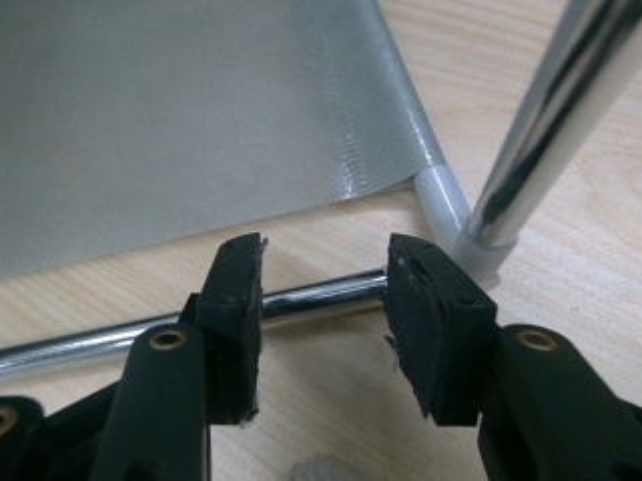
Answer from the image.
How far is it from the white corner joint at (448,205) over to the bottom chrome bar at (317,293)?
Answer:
I'd say 0.041 m.
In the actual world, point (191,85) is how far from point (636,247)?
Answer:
About 0.154 m.
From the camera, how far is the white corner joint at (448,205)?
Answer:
Maybe 0.115 m.
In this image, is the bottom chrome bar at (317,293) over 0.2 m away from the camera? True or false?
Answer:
false
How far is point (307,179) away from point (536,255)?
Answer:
That's roughly 0.071 m.
